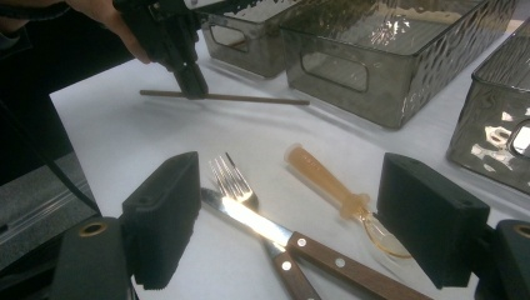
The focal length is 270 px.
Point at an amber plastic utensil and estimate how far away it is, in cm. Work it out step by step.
Pixel: (351, 201)
Edge pixels: (340, 213), (357, 193)
Apparent size = √((357 − 340)² + (213 − 193)²) = 26 px
Real size ≈ 2.1 cm
Distance = focal length × real size ÷ apparent size = 270 × 2.1 ÷ 26 = 21.8 cm
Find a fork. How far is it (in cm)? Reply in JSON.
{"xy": [236, 190], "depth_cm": 24.2}
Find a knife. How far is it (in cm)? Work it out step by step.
Pixel: (296, 243)
Edge pixels: (307, 259), (316, 241)
Apparent size = √((316 − 307)² + (259 − 241)²) = 20 px
Real size ≈ 1.3 cm
Distance = focal length × real size ÷ apparent size = 270 × 1.3 ÷ 20 = 17.6 cm
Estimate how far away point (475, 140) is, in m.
0.194
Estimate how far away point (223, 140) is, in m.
0.295
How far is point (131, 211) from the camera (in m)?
0.064
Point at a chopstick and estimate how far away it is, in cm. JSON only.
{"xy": [144, 91], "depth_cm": 39.7}
